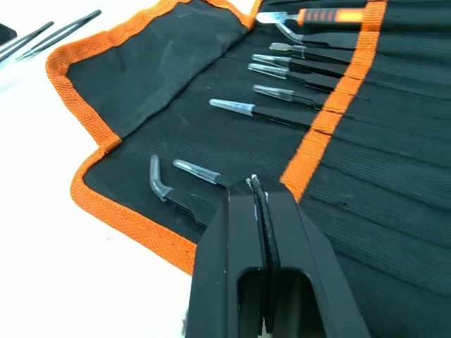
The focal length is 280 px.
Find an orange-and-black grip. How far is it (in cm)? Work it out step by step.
Position in the image: (328, 17)
Endpoints: (298, 16), (362, 16)
Size in pixels = 362 - 298 = 64 px
Actual size ≈ 3.9 cm
Depth = focal length * actual size / size in pixels = 280 * 3.9 / 64 = 17.1 cm
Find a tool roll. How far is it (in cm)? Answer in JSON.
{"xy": [363, 169], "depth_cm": 10.5}
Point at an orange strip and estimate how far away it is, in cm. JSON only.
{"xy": [299, 172], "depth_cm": 10.9}
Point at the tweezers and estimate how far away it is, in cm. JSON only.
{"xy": [68, 29], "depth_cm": 26.9}
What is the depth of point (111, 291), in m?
0.09
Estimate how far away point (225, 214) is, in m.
0.07
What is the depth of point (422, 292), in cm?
7.7
